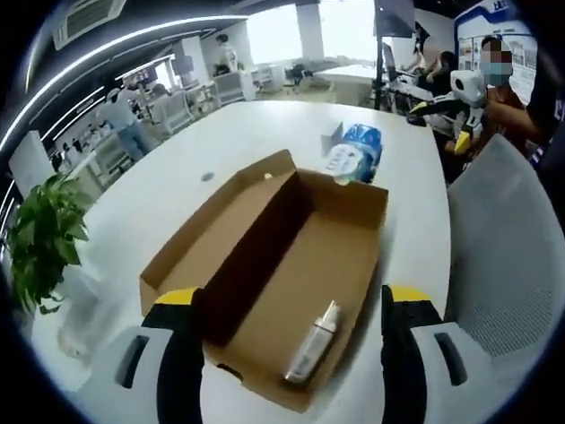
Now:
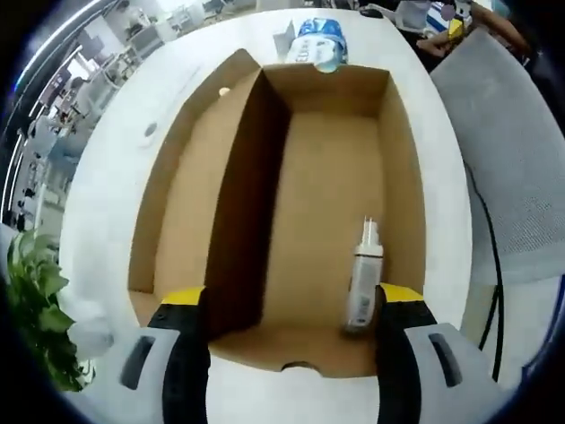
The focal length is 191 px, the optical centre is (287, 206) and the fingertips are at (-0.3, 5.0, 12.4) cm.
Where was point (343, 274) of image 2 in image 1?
[301, 338]
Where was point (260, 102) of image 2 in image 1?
[286, 197]
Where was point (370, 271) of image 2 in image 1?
[320, 340]
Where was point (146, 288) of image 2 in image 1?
[153, 284]
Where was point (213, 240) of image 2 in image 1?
[214, 280]
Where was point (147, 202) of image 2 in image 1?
[178, 236]
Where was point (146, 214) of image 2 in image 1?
[174, 243]
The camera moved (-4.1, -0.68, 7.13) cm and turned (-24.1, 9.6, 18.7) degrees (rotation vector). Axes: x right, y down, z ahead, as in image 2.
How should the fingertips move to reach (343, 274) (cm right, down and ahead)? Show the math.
Match in image 1: (301, 338)
Lens distortion: too large to triangulate
Depth ≈ 18.7 cm
Right of the camera ≈ 6.0 cm
Down from the camera ≈ 7.3 cm
From the fingertips = (right, down, depth) - fingertips = (6.0, 7.3, 18.7) - (-0.3, 5.0, 12.4) = (6.3, 2.3, 6.3) cm
Would closing now pinch that exact spot? no
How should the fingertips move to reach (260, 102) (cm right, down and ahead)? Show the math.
Match in image 1: (286, 197)
Lens distortion: too large to triangulate
Depth ≈ 18.8 cm
Right of the camera ≈ -3.0 cm
Down from the camera ≈ -11.5 cm
From the fingertips = (right, down, depth) - fingertips = (-3.0, -11.5, 18.8) - (-0.3, 5.0, 12.4) = (-2.7, -16.5, 6.4) cm
Would closing now pinch that exact spot? no
